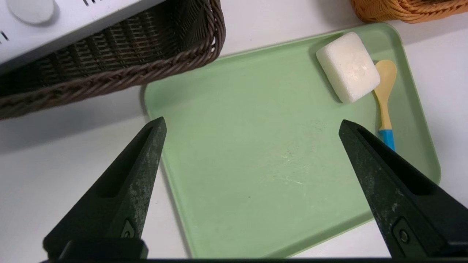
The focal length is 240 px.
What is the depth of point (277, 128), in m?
0.316
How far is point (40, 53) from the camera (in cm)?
21.9
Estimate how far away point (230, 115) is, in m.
0.305
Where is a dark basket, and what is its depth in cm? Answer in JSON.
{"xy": [110, 73], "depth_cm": 18.6}
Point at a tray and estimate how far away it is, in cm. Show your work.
Pixel: (237, 164)
Opposite edges: (265, 47), (324, 241)
Size in the image = √((324 - 265)² + (241 - 47)²) = 203 px
Physical size ≈ 27.3 cm
Depth = focal length × physical size / size in the image = 240 × 27.3 / 203 = 32.3 cm
